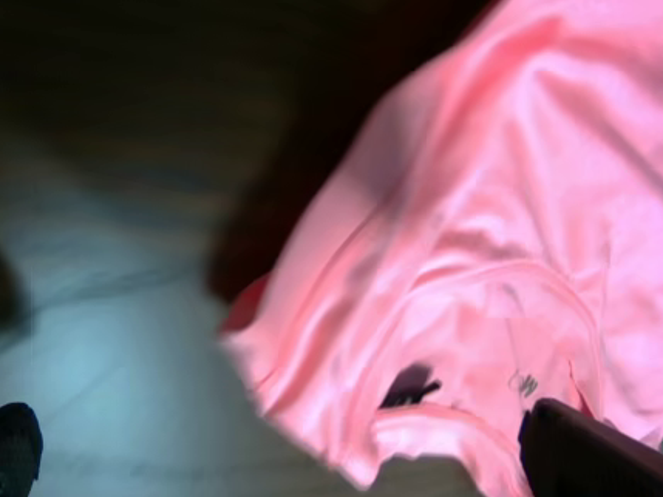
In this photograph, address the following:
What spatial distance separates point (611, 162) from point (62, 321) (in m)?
0.18

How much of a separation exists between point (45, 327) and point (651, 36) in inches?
7.76

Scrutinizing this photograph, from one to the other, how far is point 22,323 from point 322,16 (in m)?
0.10

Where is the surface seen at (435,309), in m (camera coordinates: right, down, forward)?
(0.032, 0.019, 0.164)

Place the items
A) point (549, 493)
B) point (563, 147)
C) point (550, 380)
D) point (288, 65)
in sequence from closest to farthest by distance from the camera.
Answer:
point (549, 493), point (288, 65), point (563, 147), point (550, 380)

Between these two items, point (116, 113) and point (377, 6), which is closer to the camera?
point (116, 113)

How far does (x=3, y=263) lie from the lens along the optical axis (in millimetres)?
96

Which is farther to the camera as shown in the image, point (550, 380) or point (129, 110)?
point (550, 380)

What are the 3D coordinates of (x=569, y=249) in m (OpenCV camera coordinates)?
(0.083, 0.000, 0.186)

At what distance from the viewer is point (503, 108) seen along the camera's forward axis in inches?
5.75

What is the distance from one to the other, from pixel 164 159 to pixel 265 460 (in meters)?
0.10

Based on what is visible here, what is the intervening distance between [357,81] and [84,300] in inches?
3.26

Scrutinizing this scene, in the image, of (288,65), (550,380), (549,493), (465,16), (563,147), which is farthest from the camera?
(550,380)

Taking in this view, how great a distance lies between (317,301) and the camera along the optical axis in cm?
13.6

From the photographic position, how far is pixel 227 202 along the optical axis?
11.8cm

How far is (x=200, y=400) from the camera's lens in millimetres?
133

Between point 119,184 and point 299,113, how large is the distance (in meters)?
0.04

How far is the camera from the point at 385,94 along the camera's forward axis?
13.0 centimetres

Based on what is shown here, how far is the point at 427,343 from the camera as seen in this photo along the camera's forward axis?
169 millimetres

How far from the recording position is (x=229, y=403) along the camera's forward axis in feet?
0.46

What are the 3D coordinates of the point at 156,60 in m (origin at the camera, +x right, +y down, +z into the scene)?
(-0.036, -0.038, 0.099)

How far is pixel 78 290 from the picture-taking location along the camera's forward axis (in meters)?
0.11

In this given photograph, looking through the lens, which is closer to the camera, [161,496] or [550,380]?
[161,496]
